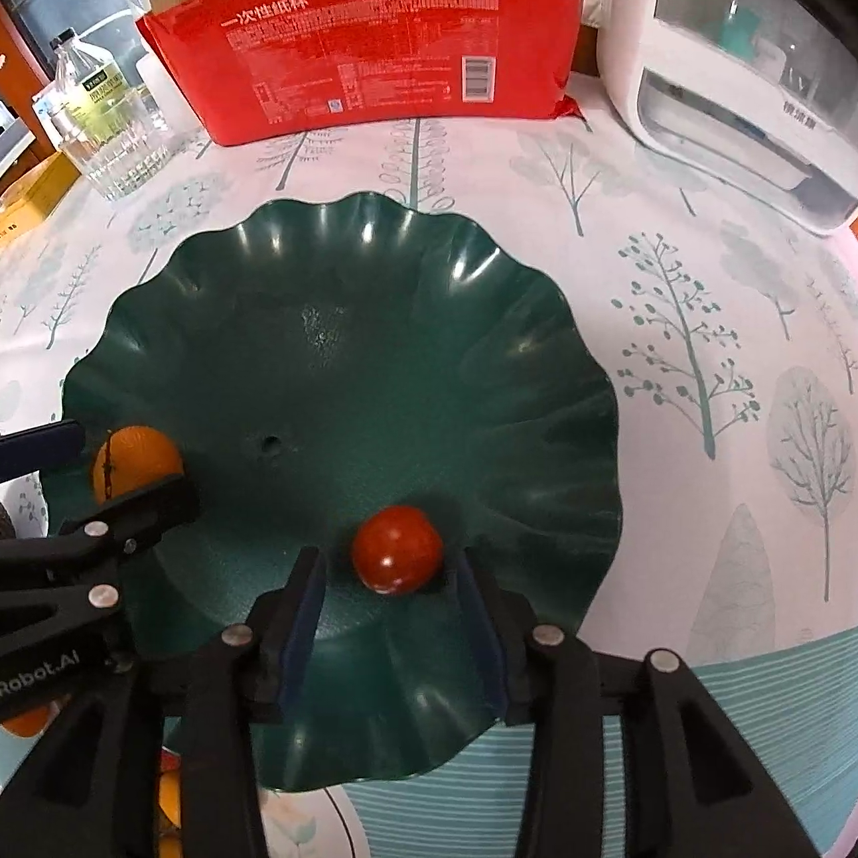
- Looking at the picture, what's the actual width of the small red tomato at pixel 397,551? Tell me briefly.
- Something like 1.1 in.
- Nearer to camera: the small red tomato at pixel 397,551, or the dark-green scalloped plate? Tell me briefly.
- The small red tomato, it seems.
